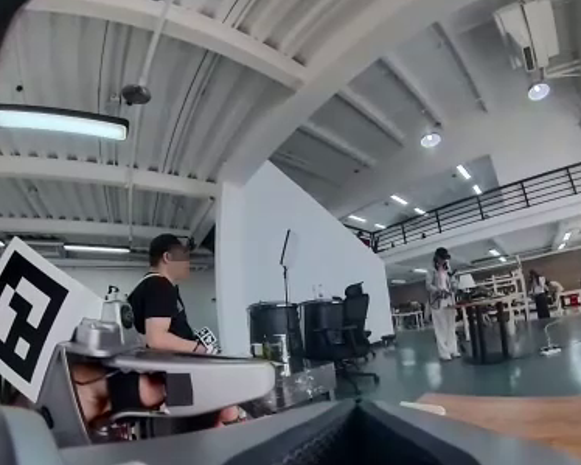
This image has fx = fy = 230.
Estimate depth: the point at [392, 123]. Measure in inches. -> 252.2 inches.
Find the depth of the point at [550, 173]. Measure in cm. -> 339.8 centimeters.
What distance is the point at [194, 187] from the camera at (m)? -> 3.070 meters.
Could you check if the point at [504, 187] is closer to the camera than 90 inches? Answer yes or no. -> No.
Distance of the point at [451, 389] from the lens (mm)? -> 1428 millimeters.
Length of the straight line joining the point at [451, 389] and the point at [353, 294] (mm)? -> 1502 millimeters.
